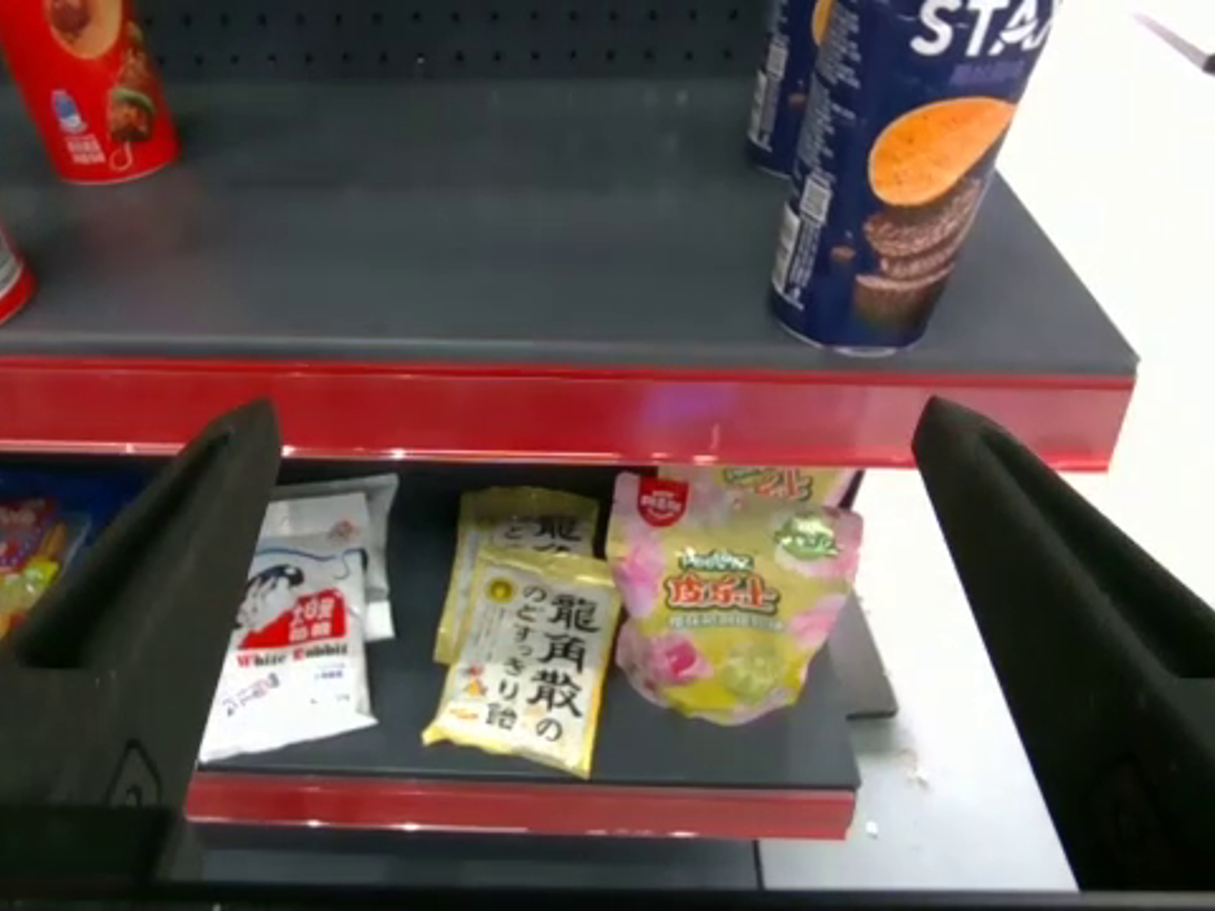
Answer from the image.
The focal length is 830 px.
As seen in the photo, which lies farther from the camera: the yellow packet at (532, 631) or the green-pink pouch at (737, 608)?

the yellow packet

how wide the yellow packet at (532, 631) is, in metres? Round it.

0.12 metres

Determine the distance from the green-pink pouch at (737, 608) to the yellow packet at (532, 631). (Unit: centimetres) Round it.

18 centimetres

